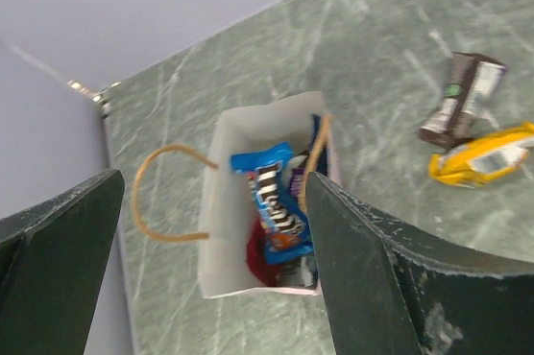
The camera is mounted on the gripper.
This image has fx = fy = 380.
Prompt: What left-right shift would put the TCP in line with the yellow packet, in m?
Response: Right: 0.258 m

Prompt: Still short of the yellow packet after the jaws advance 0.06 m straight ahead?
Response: Yes

